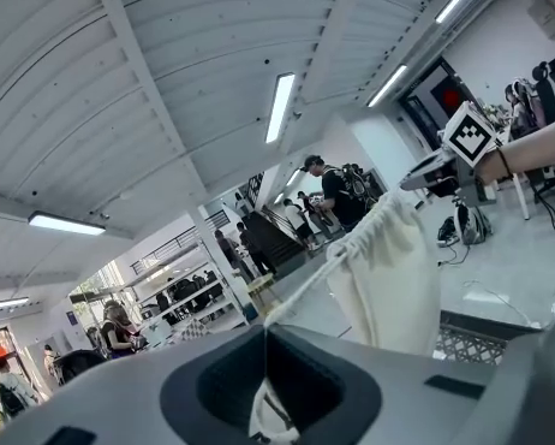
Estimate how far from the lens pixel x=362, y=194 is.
6.6 feet
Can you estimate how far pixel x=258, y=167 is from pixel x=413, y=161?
13.0 feet
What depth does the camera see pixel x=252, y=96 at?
7.3 feet
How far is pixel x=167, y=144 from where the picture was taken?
6.7 feet
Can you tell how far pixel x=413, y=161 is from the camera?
13.4 feet
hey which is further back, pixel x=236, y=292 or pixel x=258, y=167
pixel x=258, y=167
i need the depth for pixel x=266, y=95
7.6 feet
